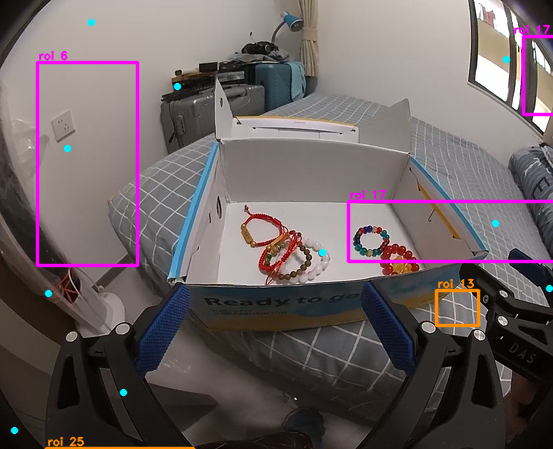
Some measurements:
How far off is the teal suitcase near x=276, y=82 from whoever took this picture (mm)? The camera is 899mm from the teal suitcase near x=276, y=82.
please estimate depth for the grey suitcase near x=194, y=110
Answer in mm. Looks like 630mm.
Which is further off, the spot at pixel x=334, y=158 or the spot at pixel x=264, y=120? That's the spot at pixel x=264, y=120.
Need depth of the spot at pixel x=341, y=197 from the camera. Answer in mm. Around 378mm.
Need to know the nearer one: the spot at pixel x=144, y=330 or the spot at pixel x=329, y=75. Closer: the spot at pixel x=144, y=330
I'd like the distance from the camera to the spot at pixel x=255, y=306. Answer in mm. Roughly 160mm from the viewpoint.
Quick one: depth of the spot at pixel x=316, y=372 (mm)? 217mm, roughly.
